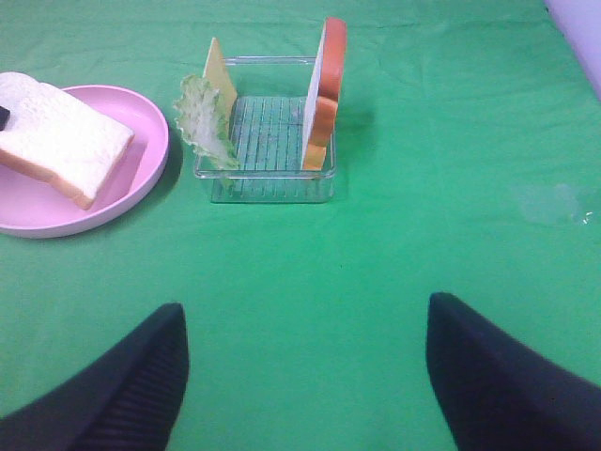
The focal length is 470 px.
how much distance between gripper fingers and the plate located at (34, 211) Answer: 41.5 centimetres.
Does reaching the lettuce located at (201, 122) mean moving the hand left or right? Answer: Left.
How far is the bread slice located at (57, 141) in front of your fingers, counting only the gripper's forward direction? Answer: 37.6 centimetres.
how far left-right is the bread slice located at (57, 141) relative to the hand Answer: Left 23.8 centimetres.
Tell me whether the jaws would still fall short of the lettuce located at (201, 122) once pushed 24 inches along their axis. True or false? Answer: False.
